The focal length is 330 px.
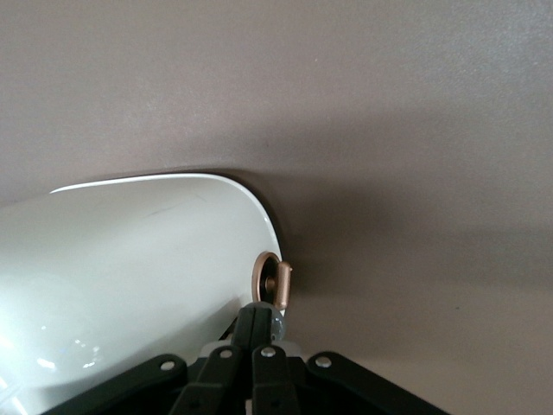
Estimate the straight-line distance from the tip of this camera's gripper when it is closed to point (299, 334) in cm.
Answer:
11.4

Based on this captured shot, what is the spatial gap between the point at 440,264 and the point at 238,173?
0.144 meters

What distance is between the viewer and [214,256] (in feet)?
0.544

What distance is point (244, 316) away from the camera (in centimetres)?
14.4

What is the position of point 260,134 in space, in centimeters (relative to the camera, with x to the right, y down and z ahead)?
(-1.3, -4.9, 21.9)

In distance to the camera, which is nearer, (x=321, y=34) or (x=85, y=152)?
(x=321, y=34)

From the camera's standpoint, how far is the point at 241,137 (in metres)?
0.224

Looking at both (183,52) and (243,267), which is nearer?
(243,267)

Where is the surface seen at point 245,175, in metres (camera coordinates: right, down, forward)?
(-0.024, -0.023, 0.232)

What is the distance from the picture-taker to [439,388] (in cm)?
23.1

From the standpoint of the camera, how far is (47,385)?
0.105 m

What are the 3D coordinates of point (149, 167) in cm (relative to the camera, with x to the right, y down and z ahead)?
(-10.1, -3.2, 25.8)

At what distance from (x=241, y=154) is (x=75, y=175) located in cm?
16.3

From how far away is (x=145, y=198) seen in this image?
0.185 meters

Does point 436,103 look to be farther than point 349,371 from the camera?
Yes

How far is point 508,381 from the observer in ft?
0.697

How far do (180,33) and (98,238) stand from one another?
0.489ft

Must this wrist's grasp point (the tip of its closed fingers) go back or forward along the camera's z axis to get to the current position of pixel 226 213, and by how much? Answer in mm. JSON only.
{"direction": "forward", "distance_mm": 35}

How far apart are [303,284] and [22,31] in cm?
29.3

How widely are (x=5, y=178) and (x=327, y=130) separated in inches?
12.47

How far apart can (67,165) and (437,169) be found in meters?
0.291

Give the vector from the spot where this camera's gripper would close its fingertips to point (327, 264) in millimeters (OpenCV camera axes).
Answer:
(43, -15, 76)

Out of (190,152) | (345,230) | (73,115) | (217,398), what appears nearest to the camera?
(217,398)

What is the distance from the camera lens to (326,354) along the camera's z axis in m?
0.109

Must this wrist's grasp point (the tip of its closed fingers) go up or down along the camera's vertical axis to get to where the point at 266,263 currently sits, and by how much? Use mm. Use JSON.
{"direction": "up", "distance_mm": 21}

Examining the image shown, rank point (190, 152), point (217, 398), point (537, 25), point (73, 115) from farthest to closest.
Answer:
1. point (73, 115)
2. point (190, 152)
3. point (537, 25)
4. point (217, 398)

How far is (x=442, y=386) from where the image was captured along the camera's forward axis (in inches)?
9.02
